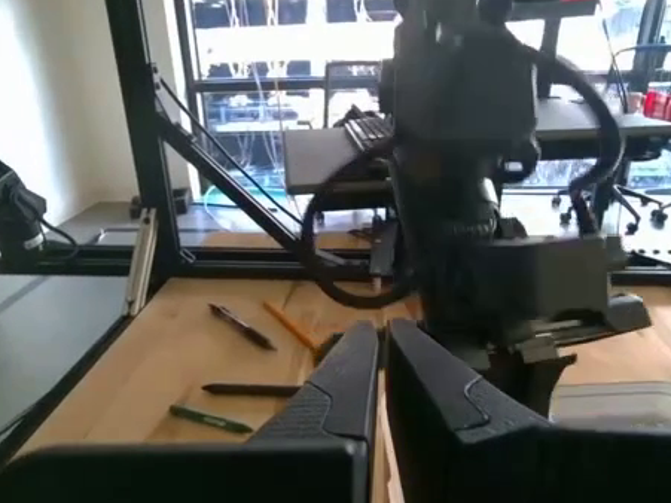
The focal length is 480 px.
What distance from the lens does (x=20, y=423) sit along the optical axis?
43.9 cm

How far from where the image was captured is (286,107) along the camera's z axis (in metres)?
3.407

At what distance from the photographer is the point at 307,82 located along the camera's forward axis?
332.7cm

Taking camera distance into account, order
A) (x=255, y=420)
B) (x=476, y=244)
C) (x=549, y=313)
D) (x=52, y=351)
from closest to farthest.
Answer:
1. (x=549, y=313)
2. (x=476, y=244)
3. (x=255, y=420)
4. (x=52, y=351)

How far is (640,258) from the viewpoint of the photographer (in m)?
0.693

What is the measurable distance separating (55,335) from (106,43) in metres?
2.190

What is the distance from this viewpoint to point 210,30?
3.241 metres

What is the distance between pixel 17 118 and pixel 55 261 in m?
3.063

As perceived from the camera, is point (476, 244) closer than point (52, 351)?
Yes

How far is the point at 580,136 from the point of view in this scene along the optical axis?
92.1cm

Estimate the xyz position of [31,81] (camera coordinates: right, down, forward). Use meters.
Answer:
(-2.078, -1.165, 3.259)

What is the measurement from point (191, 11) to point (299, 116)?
98.7cm

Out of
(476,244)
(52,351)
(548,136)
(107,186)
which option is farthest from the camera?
(107,186)

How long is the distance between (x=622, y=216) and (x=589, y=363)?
3.267 metres

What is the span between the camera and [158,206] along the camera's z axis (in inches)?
26.72

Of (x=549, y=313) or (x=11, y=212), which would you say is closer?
(x=549, y=313)

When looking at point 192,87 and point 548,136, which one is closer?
point 548,136

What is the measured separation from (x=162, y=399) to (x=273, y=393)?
10.9 cm

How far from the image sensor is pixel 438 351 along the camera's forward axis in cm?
8.6

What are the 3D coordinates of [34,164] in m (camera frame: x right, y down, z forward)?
(-2.100, -0.607, 3.324)

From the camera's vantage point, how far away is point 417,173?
244 mm

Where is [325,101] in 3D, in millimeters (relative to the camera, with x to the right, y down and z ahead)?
(-73, -1031, 3360)

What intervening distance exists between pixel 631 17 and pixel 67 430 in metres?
3.706
